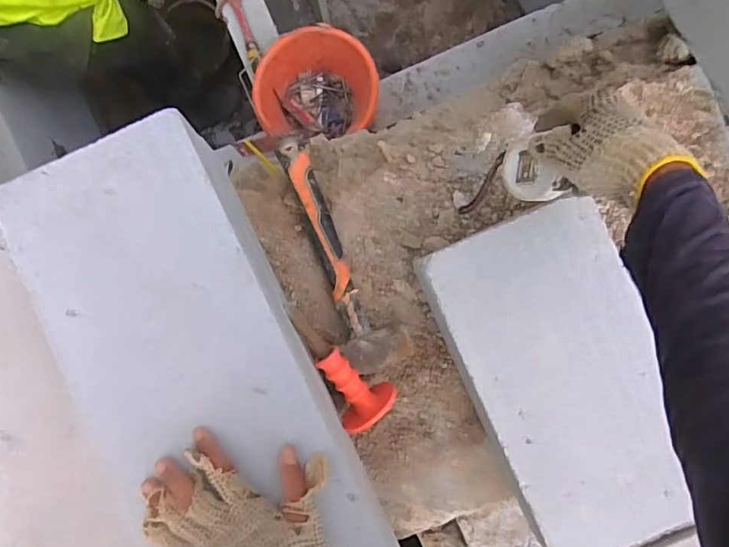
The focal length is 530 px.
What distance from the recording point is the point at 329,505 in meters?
0.481

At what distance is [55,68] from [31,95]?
0.274 m

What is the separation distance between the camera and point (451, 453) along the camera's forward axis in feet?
2.273

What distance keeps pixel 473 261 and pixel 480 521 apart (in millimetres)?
463

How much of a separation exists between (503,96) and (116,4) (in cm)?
90.8

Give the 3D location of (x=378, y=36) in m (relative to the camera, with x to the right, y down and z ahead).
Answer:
(0.055, -0.977, 2.192)

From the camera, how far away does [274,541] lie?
43.4cm

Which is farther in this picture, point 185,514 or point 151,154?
point 151,154

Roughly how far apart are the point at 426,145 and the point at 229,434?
0.434 meters

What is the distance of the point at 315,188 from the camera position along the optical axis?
2.254ft

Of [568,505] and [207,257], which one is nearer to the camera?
[207,257]

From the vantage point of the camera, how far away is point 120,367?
1.624 ft

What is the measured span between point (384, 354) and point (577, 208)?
282 mm

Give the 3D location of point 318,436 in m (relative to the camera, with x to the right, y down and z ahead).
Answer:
(-0.042, 0.147, 0.483)

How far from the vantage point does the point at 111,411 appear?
0.498 meters

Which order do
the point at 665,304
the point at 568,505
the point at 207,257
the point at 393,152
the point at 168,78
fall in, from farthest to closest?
the point at 168,78
the point at 393,152
the point at 568,505
the point at 207,257
the point at 665,304

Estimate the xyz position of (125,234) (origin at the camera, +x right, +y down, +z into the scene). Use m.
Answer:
(-0.224, -0.036, 0.490)

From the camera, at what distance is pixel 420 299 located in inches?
27.37

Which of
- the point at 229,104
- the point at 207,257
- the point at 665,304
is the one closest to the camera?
the point at 665,304

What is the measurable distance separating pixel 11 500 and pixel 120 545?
134mm

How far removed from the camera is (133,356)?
1.621ft

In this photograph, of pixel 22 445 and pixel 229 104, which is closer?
pixel 22 445

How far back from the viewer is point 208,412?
48.6 cm
